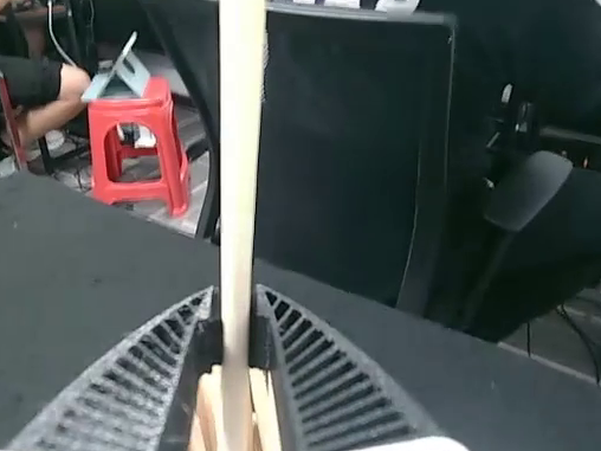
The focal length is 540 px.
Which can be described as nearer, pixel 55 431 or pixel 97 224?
pixel 55 431

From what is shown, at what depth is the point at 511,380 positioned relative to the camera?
38.5 cm

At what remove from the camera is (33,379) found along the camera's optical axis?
37.3cm

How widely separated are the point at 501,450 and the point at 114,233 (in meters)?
0.371

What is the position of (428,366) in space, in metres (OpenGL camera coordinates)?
(0.091, -0.100, -0.394)

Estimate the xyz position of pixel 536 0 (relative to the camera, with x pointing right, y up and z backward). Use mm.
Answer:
(222, 213, -518)

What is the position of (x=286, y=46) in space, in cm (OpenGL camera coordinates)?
(-1.4, 19.0, -56.6)

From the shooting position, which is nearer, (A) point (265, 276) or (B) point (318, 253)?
(A) point (265, 276)

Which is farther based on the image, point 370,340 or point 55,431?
point 370,340

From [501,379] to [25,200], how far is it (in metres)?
0.482

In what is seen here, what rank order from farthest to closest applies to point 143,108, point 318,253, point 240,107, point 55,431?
1. point 143,108
2. point 318,253
3. point 240,107
4. point 55,431

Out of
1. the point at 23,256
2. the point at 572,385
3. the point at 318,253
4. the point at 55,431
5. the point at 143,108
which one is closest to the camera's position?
the point at 55,431

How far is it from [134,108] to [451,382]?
1356 mm

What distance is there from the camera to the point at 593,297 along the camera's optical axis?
4.535 ft

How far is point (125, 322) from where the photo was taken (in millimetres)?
421

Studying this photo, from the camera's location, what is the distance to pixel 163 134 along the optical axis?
5.130ft

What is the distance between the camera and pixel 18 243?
1.644 feet

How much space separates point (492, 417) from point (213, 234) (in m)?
0.567

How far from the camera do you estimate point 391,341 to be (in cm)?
41.1

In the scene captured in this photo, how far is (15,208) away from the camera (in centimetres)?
54.5

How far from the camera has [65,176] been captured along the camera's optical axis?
179.5 centimetres

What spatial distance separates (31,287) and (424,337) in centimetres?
32.9

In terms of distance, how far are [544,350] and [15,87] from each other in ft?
5.009
